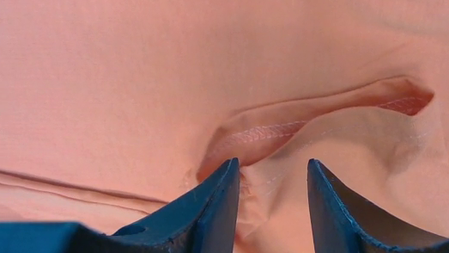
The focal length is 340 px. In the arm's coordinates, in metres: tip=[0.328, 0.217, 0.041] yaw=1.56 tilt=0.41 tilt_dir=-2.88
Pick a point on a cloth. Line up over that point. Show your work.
Cloth: pixel (168, 46)
Spot straight below the gripper: (279, 135)
Gap right in the image ~ -0.052 m
Gap up in the image ~ 0.045 m
Image right, in the arm's axes = (cos(yaw), sin(yaw)) = (cos(1.56), sin(1.56)) = (0.011, 1.000)
Image up, in the arm's axes = (-sin(yaw), cos(yaw)) = (-1.000, 0.011)
Move = gap right * image right + gap up * image up = -0.052 * (0.011, 1.000) + 0.045 * (-1.000, 0.011) = (-0.046, -0.052) m
Target = tip + move = (0.328, 0.217) + (-0.046, -0.052) = (0.282, 0.165) m
Distance to move = sqrt((-0.046)**2 + (-0.052)**2) = 0.069 m
Lined up already (within 0.02 m)? 0.069 >= 0.02, so no
